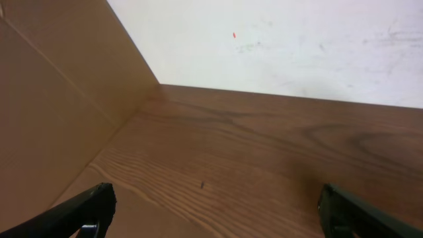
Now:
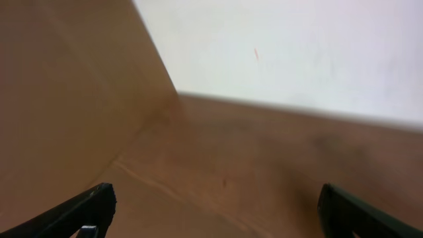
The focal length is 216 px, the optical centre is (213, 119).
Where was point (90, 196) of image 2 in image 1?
on the gripper
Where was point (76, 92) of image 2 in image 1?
[36, 91]
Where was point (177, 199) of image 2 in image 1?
[151, 203]
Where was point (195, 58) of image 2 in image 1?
[172, 46]
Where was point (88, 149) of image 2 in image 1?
[58, 151]
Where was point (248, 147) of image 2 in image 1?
[229, 142]
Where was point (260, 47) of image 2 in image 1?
[237, 29]
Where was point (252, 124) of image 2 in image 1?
[236, 116]
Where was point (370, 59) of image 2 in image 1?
[363, 34]
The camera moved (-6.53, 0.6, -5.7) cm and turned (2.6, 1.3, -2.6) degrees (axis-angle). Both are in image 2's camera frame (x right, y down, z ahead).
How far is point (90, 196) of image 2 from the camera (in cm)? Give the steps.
Same point in image 1: it moves with the camera, so can't triangulate
Depth by eye ≈ 8.1 cm
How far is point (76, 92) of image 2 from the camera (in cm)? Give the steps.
Same point in image 1: (36, 91)
Lens distortion: small
Without the rotation = (36, 91) rotated by (-2.6, -1.3, 2.6) degrees = (30, 92)
Shift in x = 30 − 76 = -46 px
Pixels from centre = 30 − 213 = -183 px
Depth = (focal length × move right − pixels from centre × move ahead) ÷ shift = (216 × (-6.53) − (-183) × (-5.7)) ÷ (-46) = (-1410.48 − 1043.1) ÷ (-46) = -2453.58 ÷ (-46) = 53.3 cm
